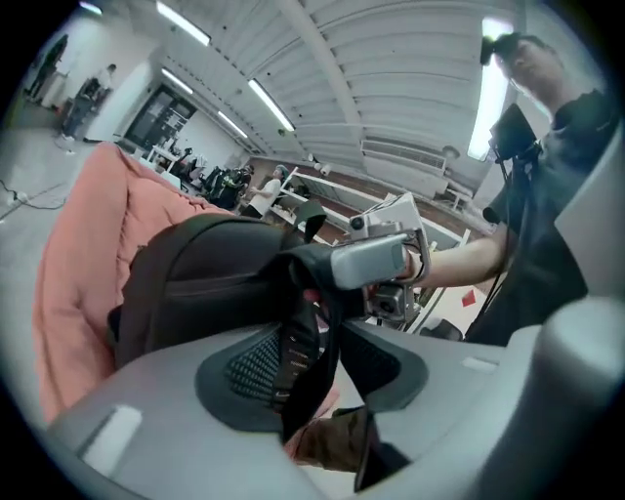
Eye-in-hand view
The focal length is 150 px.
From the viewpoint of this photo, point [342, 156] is 10.1ft away.
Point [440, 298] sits 4.0ft from the camera.
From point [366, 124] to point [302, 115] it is 5.2ft.
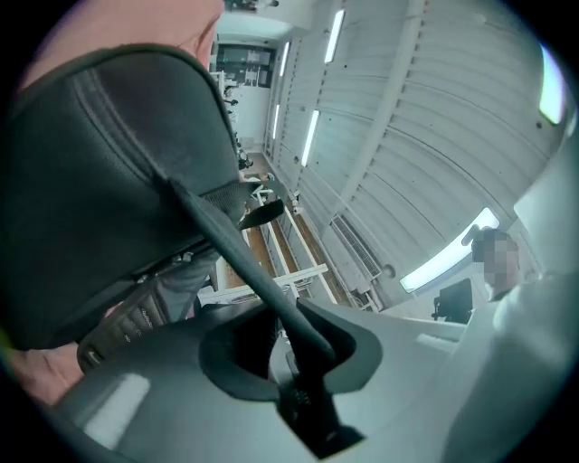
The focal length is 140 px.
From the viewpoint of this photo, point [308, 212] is 13.0ft away.
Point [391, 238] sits 5.9ft from the camera.
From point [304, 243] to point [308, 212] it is 6.4ft.
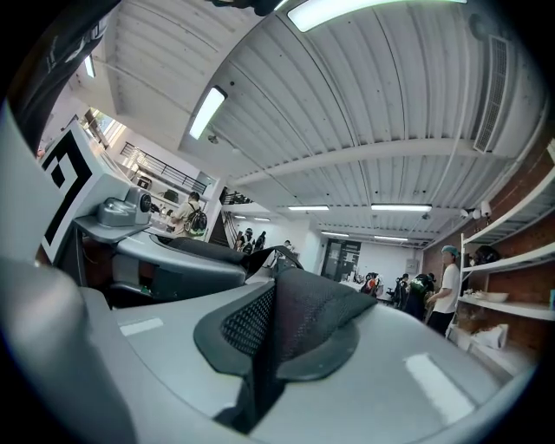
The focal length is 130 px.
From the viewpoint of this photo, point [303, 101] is 4.3ft away.
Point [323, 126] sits 5.2ft from the camera.
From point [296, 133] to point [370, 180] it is 5.8ft.
